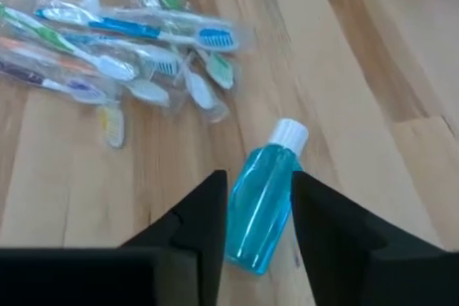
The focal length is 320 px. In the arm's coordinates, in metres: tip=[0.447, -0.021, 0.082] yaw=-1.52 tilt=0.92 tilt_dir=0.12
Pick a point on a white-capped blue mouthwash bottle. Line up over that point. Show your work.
White-capped blue mouthwash bottle: pixel (258, 213)
Where the gripper would land: (261, 233)
Offset right in the picture ≈ 0.000 m
Offset up in the picture ≈ 0.010 m
Picture right, in the arm's axes = (cos(yaw), sin(yaw)) = (cos(-1.52), sin(-1.52)) = (0.051, -0.999)
Picture up, in the arm's axes = (-sin(yaw), cos(yaw)) = (0.999, 0.051)
Move = offset right · picture right + offset up · picture up = 0.000 · (0.051, -0.999) + 0.010 · (0.999, 0.051) = (0.010, 0.001) m
Goal = tip + move = (0.447, -0.021) + (0.010, 0.001) = (0.457, -0.020) m
Length of the move = √(0.010² + 0.001²) = 0.010 m
Lined up already (within 0.02 m)? 0.010 < 0.02, so yes
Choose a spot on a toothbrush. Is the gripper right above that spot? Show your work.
Toothbrush: pixel (112, 68)
Where the gripper would land: (261, 233)
Offset right in the picture ≈ -0.098 m
Offset up in the picture ≈ 0.114 m
Picture right, in the arm's axes = (cos(yaw), sin(yaw)) = (cos(-1.52), sin(-1.52)) = (0.051, -0.999)
Picture up, in the arm's axes = (-sin(yaw), cos(yaw)) = (0.999, 0.051)
Move = offset right · picture right + offset up · picture up = -0.098 · (0.051, -0.999) + 0.114 · (0.999, 0.051) = (0.109, 0.104) m
Goal = tip + move = (0.447, -0.021) + (0.109, 0.104) = (0.556, 0.083) m
Length of the move = √(0.109² + 0.104²) = 0.151 m
Lined up (within 0.02 m)? 0.151 ≥ 0.02, so no
